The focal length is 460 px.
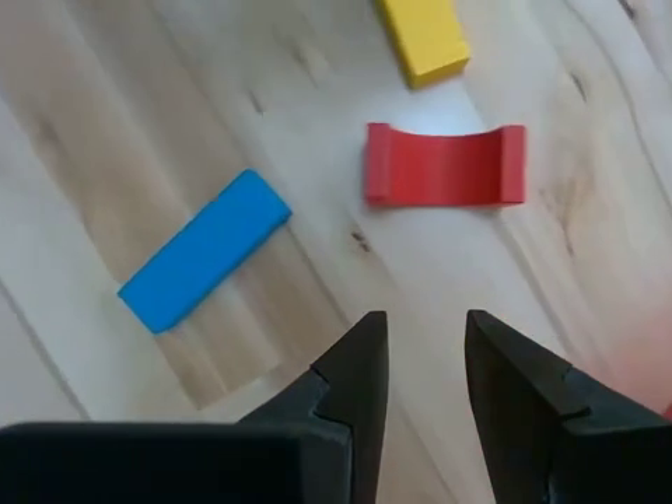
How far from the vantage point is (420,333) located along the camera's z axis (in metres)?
0.200

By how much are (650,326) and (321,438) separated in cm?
20.4

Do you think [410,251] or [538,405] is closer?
[538,405]

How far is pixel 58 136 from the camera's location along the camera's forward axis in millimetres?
212

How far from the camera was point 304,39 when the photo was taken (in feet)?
0.659

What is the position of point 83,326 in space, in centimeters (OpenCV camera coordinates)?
(-11.2, 3.4, 21.3)

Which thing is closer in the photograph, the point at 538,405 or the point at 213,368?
the point at 538,405

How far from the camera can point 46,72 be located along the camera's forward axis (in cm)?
21.2

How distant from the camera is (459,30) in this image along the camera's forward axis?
19.4 centimetres

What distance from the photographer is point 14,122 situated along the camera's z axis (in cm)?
21.3

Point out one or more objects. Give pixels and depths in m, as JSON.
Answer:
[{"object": "red block", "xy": [443, 163], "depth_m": 0.186}, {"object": "blue block", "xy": [205, 251], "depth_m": 0.192}]

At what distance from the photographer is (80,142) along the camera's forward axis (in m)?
0.211

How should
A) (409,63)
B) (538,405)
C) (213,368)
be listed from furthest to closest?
1. (213,368)
2. (409,63)
3. (538,405)

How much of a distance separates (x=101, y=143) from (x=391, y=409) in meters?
0.175

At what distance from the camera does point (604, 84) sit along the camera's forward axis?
0.620ft

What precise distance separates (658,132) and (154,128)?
0.733ft

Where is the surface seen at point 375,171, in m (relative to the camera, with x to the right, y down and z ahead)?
(0.015, -0.030, 0.170)

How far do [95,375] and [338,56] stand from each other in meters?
0.179
